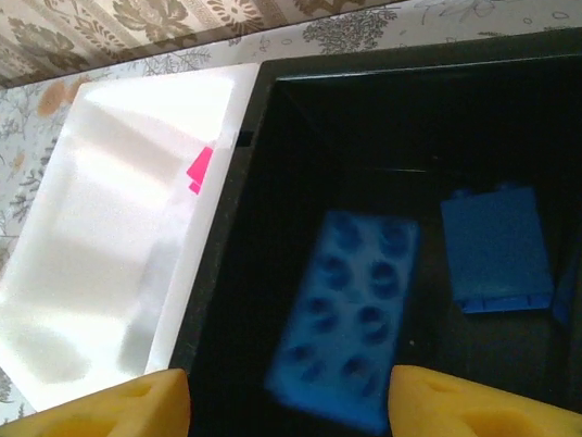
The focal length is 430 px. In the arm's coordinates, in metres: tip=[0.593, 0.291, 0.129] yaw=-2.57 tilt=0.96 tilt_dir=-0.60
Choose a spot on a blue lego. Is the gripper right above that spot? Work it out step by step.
Blue lego: at (332, 362)
Going straight down, the gripper lands at: (382, 396)
Offset right in the image: about -0.018 m
Offset up in the image: about 0.013 m
Image right, in the arm's axes = (cos(yaw), sin(yaw)) = (cos(-2.57), sin(-2.57)) = (-0.841, -0.541)
Image up, in the arm's axes = (-sin(yaw), cos(yaw)) = (0.541, -0.841)
Move = offset right * image right + offset up * image up = -0.018 * (-0.841, -0.541) + 0.013 * (0.541, -0.841) = (0.022, -0.001) m
Goal = tip + move = (0.593, 0.291) + (0.022, -0.001) = (0.615, 0.290) m
Distance to move = sqrt(0.022^2 + (-0.001)^2) = 0.022 m
Lined up (within 0.02 m)? 0.022 >= 0.02, so no
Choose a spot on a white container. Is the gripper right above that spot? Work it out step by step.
White container: at (101, 270)
Going straight down, the gripper lands at: (382, 396)
Offset right in the image: about -0.156 m
Offset up in the image: about 0.072 m
Image right, in the arm's axes = (cos(yaw), sin(yaw)) = (cos(-2.57), sin(-2.57)) = (-0.841, -0.541)
Image up, in the arm's axes = (-sin(yaw), cos(yaw)) = (0.541, -0.841)
Move = offset right * image right + offset up * image up = -0.156 * (-0.841, -0.541) + 0.072 * (0.541, -0.841) = (0.170, 0.024) m
Goal = tip + move = (0.593, 0.291) + (0.170, 0.024) = (0.763, 0.315) m
Distance to move = sqrt(0.170^2 + 0.024^2) = 0.172 m
Lined up (within 0.02 m)? 0.172 >= 0.02, so no
